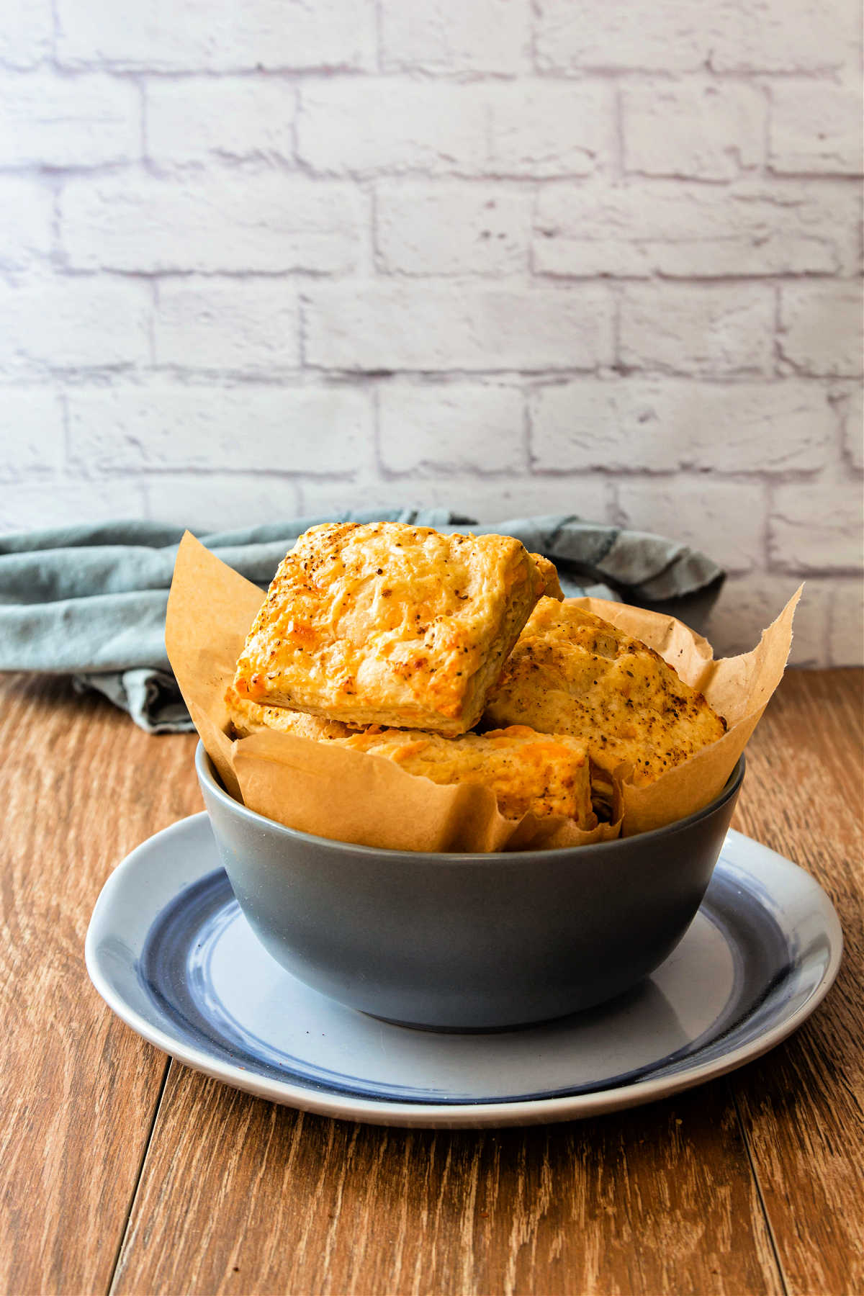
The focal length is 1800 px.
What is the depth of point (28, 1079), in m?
0.522
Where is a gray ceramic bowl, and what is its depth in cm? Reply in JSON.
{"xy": [468, 915], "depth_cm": 48.0}
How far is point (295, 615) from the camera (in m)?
0.516
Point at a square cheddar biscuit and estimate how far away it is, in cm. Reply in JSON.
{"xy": [390, 623], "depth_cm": 50.8}
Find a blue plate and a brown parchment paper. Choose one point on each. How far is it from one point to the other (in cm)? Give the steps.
Blue plate: pixel (428, 1073), depth ≈ 49.6 cm
Brown parchment paper: pixel (408, 797), depth ≈ 47.3 cm
Difference across the image ≈ 7.8 cm
Depth difference = 49.6 - 47.3 = 2.3 cm
Total distance = sqrt(difference across the image^2 + depth difference^2) = sqrt(7.8^2 + 2.3^2) = 8.1 cm
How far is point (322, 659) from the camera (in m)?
0.506
